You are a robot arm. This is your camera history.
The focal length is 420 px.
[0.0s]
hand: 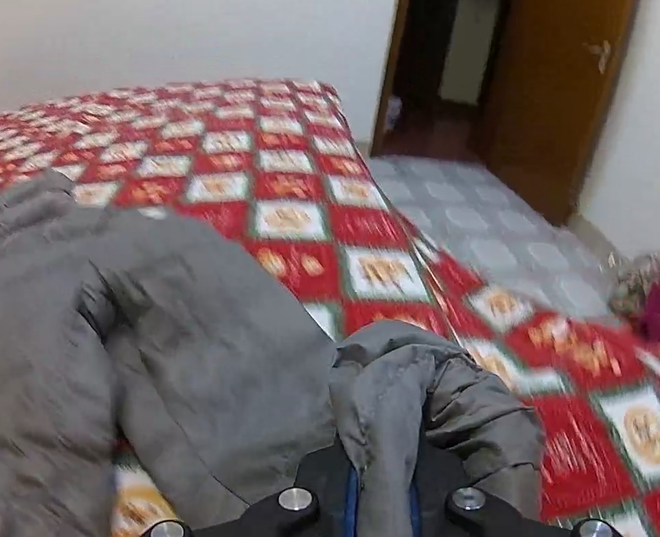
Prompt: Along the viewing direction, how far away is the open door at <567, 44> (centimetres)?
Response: roughly 174.2 cm

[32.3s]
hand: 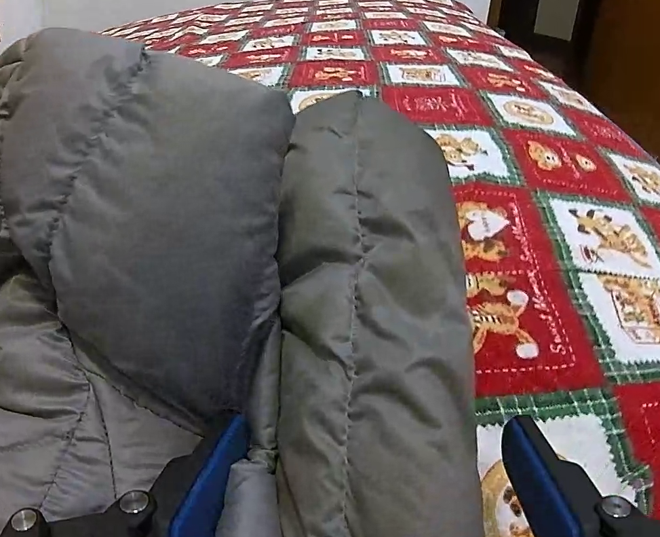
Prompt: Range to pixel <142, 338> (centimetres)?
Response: roughly 10.8 cm

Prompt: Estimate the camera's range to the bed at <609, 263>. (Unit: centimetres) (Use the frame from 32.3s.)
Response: roughly 19.1 cm

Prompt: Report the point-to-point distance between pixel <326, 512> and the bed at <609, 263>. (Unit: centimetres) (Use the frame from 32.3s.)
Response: roughly 19.7 cm

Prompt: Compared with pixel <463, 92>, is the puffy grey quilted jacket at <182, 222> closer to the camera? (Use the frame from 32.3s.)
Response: yes

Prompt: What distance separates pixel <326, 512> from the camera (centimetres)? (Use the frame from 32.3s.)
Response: roughly 8.4 cm

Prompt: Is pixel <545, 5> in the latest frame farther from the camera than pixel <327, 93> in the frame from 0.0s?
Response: yes

